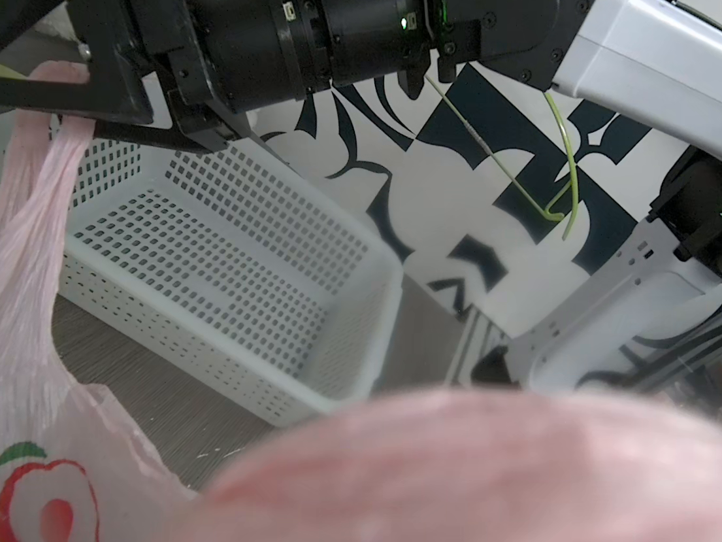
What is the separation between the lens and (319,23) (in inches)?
8.33

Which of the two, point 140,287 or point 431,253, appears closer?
point 140,287

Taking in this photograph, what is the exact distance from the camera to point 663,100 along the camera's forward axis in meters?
0.240

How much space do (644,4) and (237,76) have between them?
0.203 metres

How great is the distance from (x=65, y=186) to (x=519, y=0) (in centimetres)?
22.3

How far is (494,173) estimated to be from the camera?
0.709m

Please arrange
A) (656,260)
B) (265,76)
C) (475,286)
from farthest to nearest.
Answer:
1. (475,286)
2. (656,260)
3. (265,76)

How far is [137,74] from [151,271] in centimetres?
32.0

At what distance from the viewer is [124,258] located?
0.463 meters

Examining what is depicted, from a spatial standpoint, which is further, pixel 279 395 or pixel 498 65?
pixel 279 395

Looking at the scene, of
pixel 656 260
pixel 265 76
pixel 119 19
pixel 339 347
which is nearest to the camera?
pixel 119 19

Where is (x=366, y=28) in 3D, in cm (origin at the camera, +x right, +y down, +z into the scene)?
(0.4, -10.6, 21.1)

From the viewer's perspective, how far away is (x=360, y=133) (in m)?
0.781

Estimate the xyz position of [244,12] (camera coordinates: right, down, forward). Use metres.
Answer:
(-0.051, -0.107, 0.205)

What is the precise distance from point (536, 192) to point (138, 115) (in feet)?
2.075

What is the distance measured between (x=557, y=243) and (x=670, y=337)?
0.234 metres

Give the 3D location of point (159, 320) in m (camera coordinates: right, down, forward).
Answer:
(-0.155, 0.037, 0.353)

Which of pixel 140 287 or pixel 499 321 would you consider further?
pixel 499 321

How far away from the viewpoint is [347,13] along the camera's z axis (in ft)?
0.682

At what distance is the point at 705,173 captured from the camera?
0.989 feet

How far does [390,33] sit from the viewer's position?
215mm

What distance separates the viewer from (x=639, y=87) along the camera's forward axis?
236 millimetres

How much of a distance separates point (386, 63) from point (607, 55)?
11.6cm
